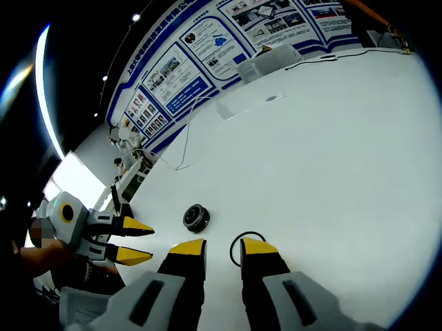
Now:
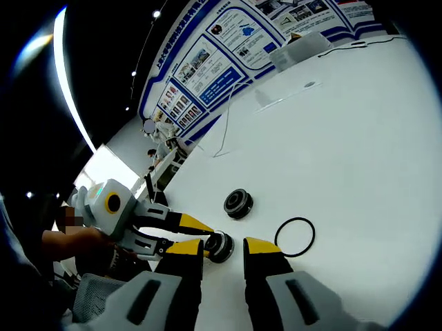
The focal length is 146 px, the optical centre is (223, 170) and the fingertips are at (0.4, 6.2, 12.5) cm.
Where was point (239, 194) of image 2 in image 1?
[196, 210]
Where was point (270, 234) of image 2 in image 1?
[226, 247]
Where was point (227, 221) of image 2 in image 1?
[188, 234]
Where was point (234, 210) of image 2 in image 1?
[192, 224]
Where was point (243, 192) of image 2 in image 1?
[199, 207]
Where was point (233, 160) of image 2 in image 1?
[193, 174]
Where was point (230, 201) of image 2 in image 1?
[188, 216]
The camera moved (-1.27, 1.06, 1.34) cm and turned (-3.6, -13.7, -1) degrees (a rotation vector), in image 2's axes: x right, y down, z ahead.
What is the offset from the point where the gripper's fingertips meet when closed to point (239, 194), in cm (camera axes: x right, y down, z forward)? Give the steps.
In image 1: (196, 210)
Lens distortion: small
Corrected for the turn = (196, 210) rotated by (3.6, 13.7, 1) degrees = (231, 200)
Shift in x = 231 - 239 = -8 px, too small to triangulate
Depth by eye: about 20.6 cm
Right of the camera = (x - centre x) * depth / focal length = (239 - 223) * 20.6 / 146 = 2.3 cm
Down from the camera = (y - centre y) * depth / focal length = (194 - 170) * 20.6 / 146 = 3.4 cm
Offset = (right, down, depth) - fingertips = (2.3, 3.4, 20.6) - (0.4, 6.2, 12.5) = (1.9, -2.8, 8.1) cm
Between the fingers? no
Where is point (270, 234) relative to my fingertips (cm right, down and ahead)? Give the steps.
In image 1: (226, 247)
Lens distortion: too large to triangulate
Depth by eye: about 14.7 cm
Right of the camera: about 5.2 cm
Down from the camera: about 7.2 cm
Offset = (right, down, depth) - fingertips = (5.2, 7.2, 14.7) - (0.4, 6.2, 12.5) = (4.8, 1.0, 2.2) cm
Between the fingers? no
